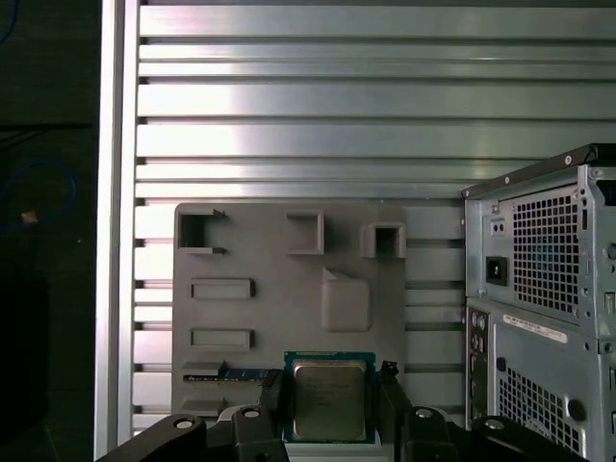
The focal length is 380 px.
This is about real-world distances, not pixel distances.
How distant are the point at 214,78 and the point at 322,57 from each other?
0.358 feet

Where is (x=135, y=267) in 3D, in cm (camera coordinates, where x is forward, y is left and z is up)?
(36.8, 16.6, -3.0)

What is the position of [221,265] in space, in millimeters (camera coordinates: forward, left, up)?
(360, 80, -27)

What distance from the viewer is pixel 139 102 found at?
373mm

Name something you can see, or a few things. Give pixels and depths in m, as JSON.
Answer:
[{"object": "grey plastic tray", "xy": [290, 290], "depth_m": 0.359}, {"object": "cpu", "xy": [329, 398], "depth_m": 0.152}]

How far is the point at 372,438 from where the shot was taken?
0.153 meters

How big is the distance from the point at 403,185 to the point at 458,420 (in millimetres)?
232

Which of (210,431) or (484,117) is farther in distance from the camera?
(484,117)

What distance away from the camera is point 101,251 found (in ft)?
1.207

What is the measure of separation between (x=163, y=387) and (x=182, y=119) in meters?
0.261

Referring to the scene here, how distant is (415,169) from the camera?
0.370m

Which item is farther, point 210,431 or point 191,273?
point 191,273

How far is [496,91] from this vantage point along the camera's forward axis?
37.1 centimetres

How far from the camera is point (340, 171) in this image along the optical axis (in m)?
0.370

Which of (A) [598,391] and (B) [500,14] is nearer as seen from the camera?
(A) [598,391]

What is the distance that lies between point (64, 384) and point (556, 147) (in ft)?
4.748

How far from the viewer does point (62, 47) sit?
126.0 centimetres

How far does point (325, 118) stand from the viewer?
14.65 inches
